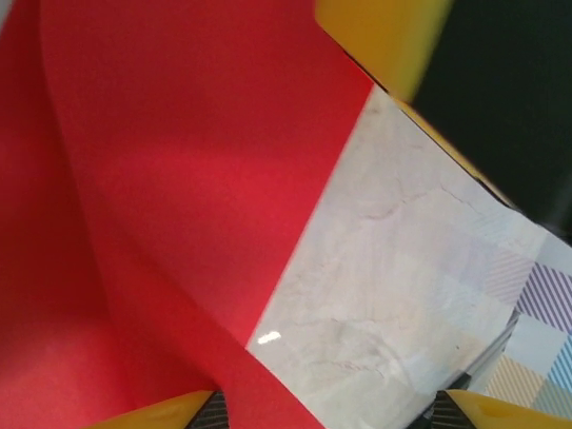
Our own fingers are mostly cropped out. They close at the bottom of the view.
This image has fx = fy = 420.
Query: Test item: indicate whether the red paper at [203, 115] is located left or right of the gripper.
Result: left
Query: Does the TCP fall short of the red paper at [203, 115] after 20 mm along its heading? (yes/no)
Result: yes
